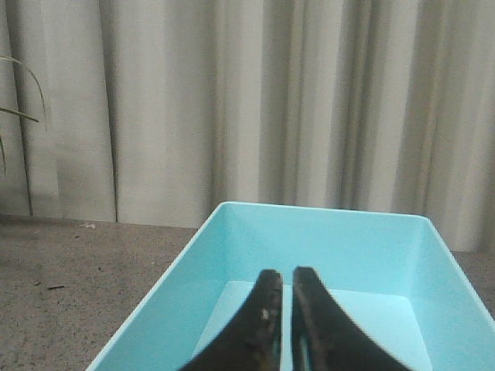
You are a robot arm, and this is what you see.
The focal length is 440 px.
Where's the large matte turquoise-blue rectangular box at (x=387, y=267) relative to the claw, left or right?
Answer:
Right
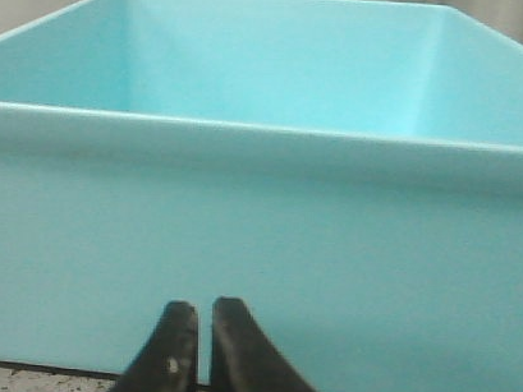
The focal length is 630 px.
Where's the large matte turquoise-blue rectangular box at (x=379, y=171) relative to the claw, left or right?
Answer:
Right
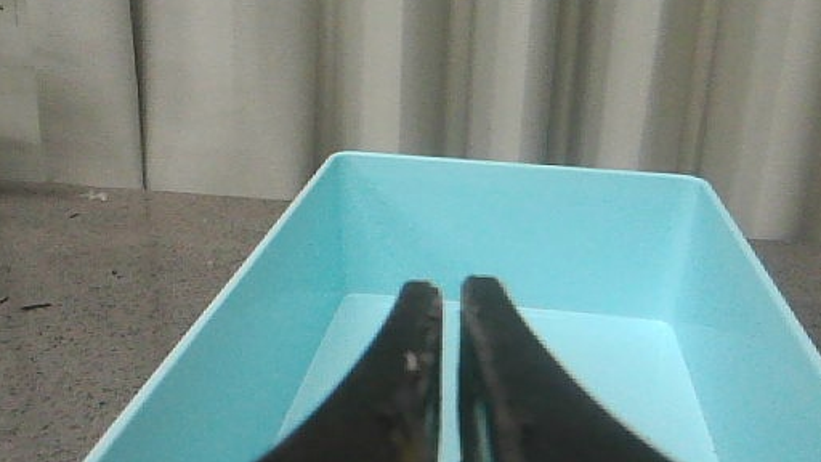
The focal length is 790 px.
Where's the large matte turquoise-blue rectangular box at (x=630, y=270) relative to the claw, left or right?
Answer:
Right
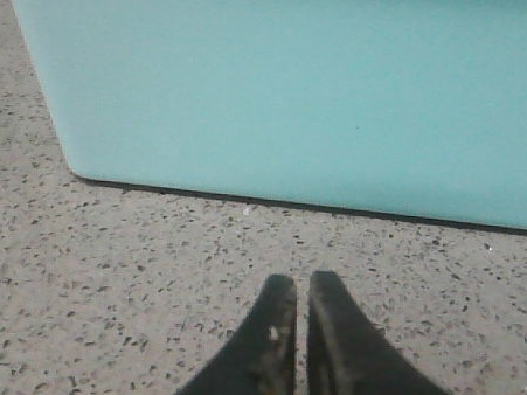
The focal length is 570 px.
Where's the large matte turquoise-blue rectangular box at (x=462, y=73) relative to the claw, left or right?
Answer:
Right
